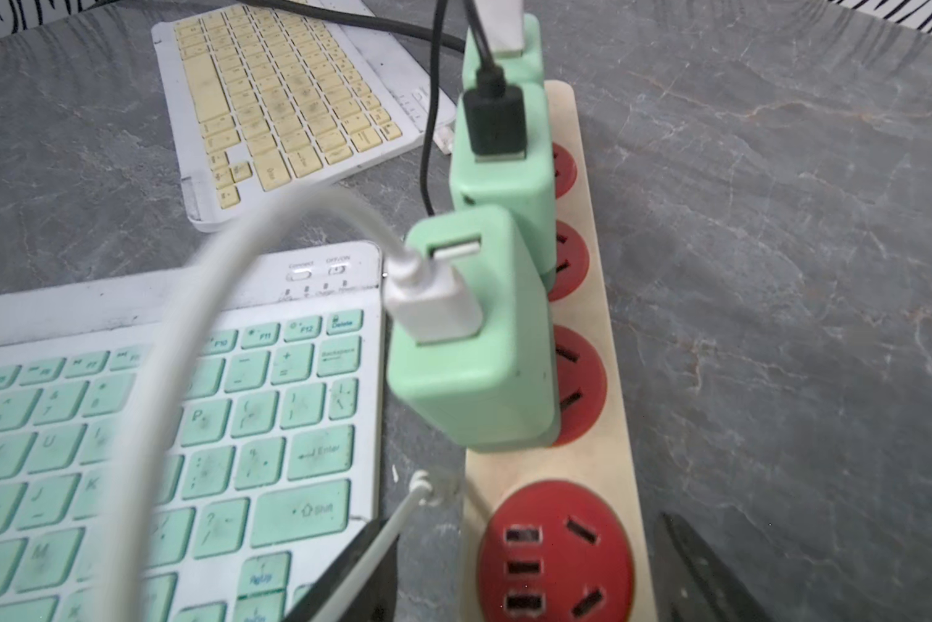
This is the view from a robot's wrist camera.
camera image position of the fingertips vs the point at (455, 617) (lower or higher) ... higher
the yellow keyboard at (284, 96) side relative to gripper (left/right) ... left
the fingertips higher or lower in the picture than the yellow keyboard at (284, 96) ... lower
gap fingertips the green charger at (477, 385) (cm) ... 4
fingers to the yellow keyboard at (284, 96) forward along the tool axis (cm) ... 22
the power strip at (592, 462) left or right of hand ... right
